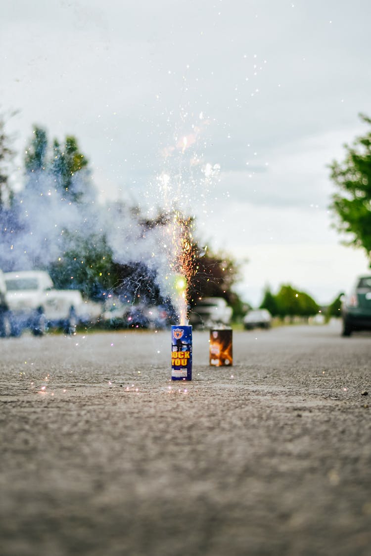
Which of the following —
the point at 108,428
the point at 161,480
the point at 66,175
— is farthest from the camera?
the point at 66,175

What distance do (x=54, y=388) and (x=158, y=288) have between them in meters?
3.41

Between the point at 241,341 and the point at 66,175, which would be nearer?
the point at 66,175

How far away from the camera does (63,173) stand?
52.7 ft

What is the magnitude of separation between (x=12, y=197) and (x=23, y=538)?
1712 centimetres

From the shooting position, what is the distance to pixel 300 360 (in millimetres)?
12180

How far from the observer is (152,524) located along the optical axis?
2734 mm

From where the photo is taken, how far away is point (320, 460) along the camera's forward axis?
12.5 feet

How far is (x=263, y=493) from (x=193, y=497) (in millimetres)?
328

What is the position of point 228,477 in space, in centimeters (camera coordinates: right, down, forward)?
(22, 100, 344)

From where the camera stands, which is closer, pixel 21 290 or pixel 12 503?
pixel 12 503

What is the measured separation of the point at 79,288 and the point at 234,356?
13.6 metres

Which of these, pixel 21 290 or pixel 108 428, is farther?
pixel 21 290

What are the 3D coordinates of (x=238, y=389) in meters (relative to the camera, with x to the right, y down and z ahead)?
(0.56, 1.18, 7.29)

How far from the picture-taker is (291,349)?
53.0ft

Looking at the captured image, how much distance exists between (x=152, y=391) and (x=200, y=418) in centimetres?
192

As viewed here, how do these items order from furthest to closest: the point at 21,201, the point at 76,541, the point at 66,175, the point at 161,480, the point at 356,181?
the point at 356,181 > the point at 21,201 > the point at 66,175 > the point at 161,480 > the point at 76,541

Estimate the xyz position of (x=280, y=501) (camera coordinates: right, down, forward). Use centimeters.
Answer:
(42, 99, 303)

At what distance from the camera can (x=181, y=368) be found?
8102mm

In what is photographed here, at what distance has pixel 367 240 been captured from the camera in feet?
99.5

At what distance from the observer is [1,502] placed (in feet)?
9.87

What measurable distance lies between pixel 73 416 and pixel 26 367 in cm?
493

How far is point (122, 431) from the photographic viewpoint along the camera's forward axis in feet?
15.3
